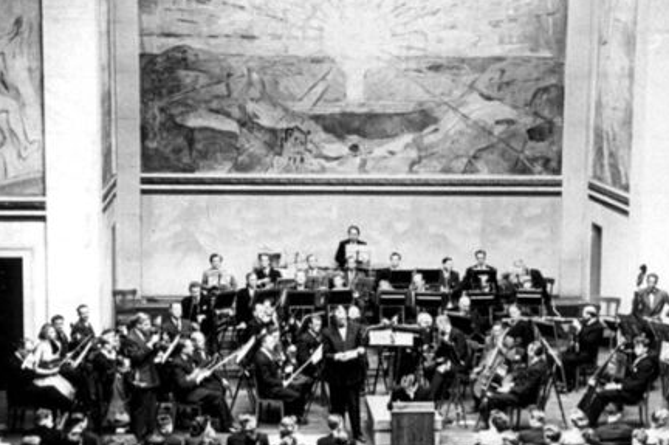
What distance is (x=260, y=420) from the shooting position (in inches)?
814

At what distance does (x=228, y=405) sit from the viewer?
21002 millimetres

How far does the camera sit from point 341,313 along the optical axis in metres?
19.8

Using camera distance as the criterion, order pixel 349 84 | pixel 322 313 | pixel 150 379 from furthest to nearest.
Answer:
pixel 349 84
pixel 322 313
pixel 150 379

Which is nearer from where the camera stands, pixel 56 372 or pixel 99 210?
pixel 56 372

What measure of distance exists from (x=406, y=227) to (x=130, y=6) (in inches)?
315

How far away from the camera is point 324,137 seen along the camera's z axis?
28.4 metres

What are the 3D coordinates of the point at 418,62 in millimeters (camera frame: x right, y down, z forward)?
(1948, -3684, 28282)

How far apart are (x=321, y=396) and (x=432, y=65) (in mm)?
9562

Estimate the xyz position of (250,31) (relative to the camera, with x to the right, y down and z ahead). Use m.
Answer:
(-1.91, -4.32, 27.90)

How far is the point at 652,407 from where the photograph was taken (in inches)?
858

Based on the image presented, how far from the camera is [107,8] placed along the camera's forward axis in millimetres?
25858

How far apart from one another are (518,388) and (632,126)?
769 centimetres

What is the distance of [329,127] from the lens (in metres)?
28.4

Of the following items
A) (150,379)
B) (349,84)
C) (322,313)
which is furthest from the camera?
(349,84)

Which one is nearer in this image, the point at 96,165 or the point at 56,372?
the point at 56,372

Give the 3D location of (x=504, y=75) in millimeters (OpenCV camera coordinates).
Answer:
(3929, -3410, 28313)

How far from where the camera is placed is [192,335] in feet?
64.4

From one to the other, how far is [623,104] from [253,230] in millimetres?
8830

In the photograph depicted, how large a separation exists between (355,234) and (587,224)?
572 centimetres

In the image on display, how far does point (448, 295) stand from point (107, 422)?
7.06 m

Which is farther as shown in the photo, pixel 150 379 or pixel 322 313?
pixel 322 313

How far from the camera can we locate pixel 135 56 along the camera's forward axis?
2761 centimetres
